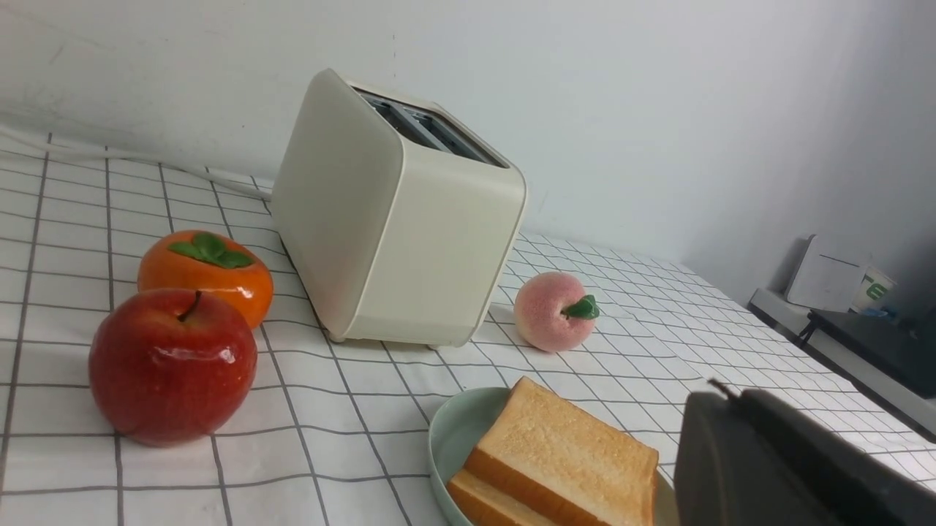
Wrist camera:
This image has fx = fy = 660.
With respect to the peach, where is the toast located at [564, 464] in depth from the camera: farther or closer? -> closer
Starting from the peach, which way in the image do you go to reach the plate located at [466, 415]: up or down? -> down
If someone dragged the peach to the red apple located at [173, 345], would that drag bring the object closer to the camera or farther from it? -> closer
